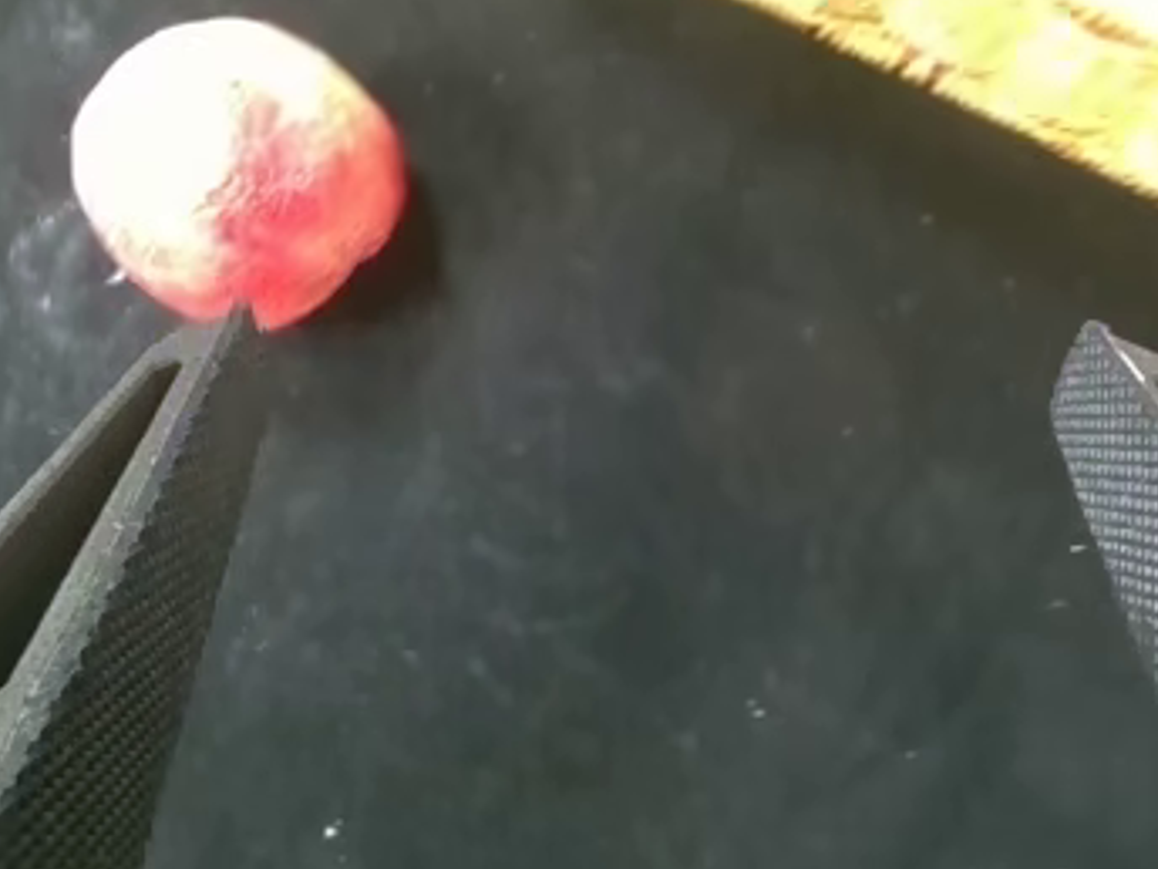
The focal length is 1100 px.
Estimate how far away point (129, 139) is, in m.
0.230
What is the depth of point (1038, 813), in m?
0.222
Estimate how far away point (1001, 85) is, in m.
0.234
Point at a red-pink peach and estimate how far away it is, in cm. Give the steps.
Position in the image: (237, 173)
Opposite edges: (120, 58), (346, 284)
Span in pixels = √((346 - 120)² + (284 - 58)²) = 320 px
Real span ≈ 6.9 cm
Distance from the camera = focal length × real span / span in pixels = 1100 × 6.9 / 320 = 23.7 cm
